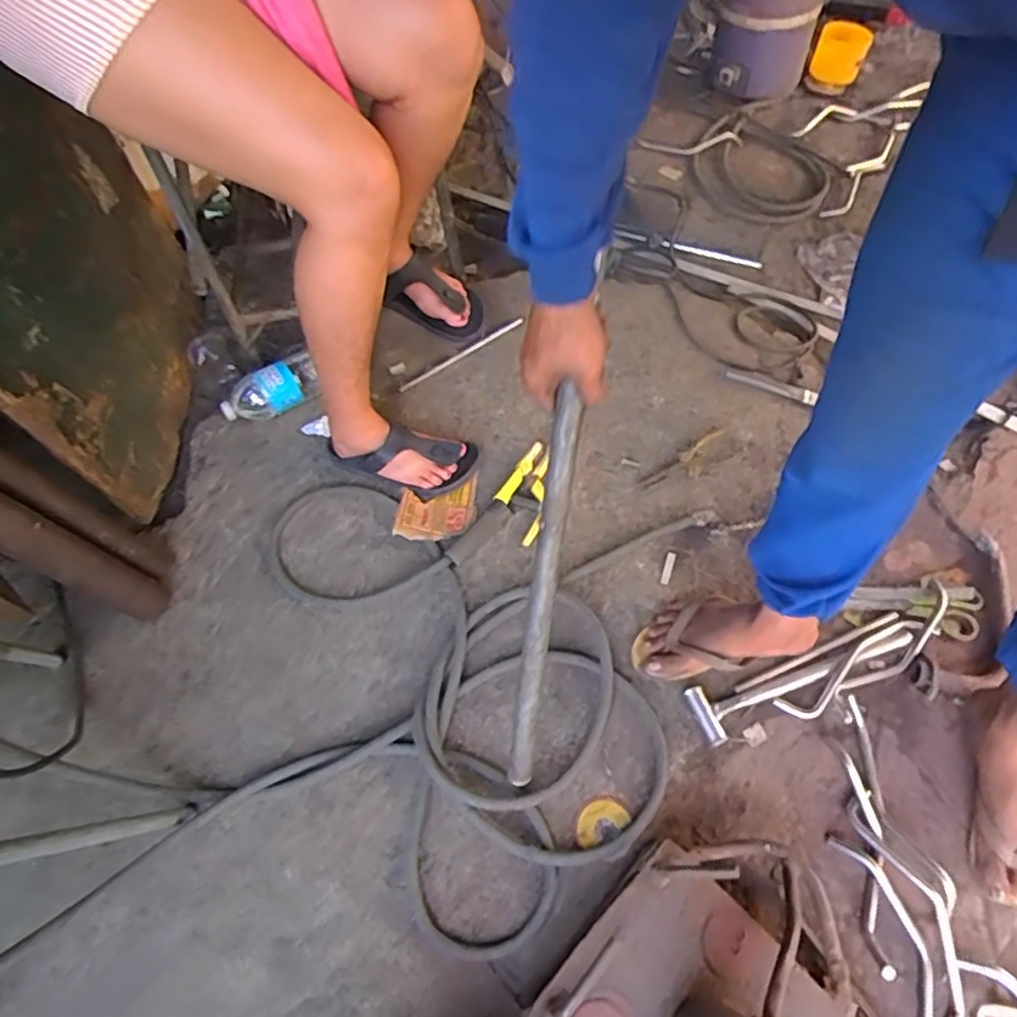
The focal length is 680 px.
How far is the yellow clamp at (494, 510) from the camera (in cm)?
105.7
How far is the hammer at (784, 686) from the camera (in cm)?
93.3
